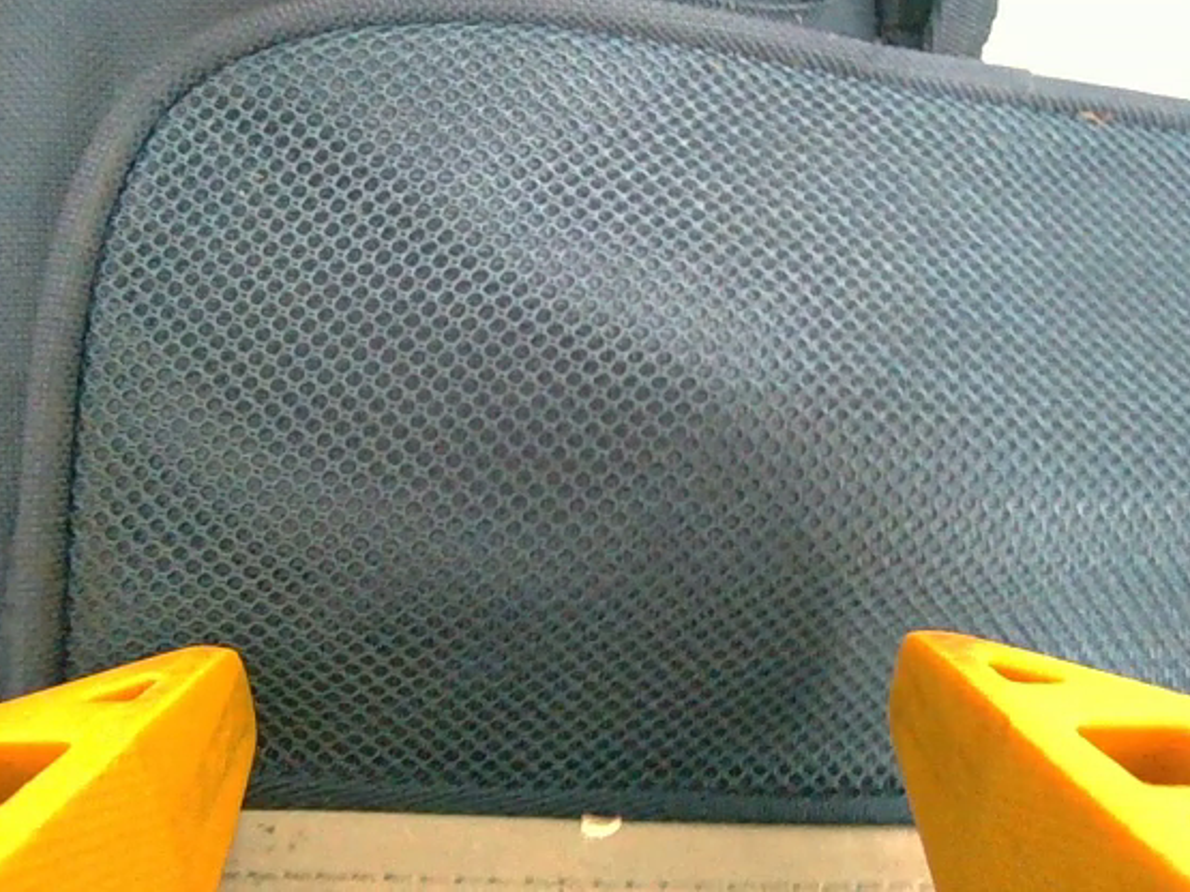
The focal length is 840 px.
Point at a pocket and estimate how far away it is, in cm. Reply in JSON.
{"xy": [547, 367], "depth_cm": 9.7}
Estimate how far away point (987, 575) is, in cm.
10.5
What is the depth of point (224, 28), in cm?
9.7
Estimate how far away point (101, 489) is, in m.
0.09
